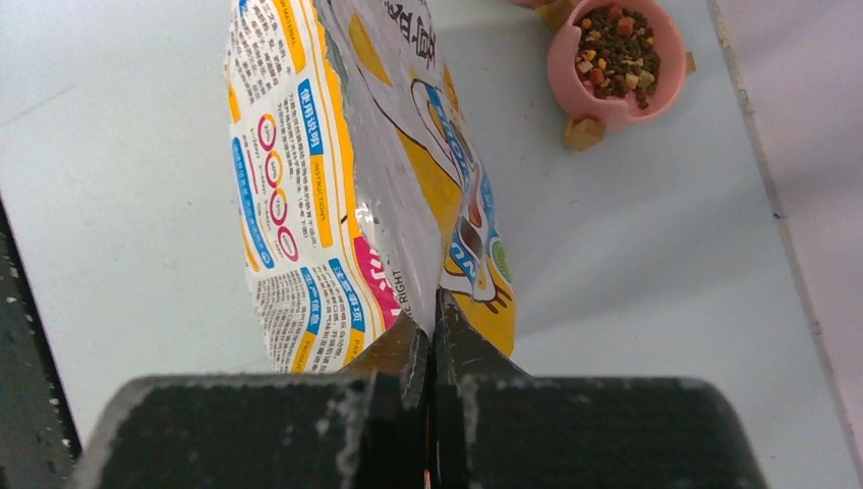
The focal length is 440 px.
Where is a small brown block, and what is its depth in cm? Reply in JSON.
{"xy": [585, 132], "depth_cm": 40.1}
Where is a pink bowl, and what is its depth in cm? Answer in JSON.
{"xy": [619, 112], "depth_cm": 38.7}
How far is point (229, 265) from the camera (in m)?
0.368
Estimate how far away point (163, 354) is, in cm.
35.3
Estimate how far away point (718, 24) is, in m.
0.504
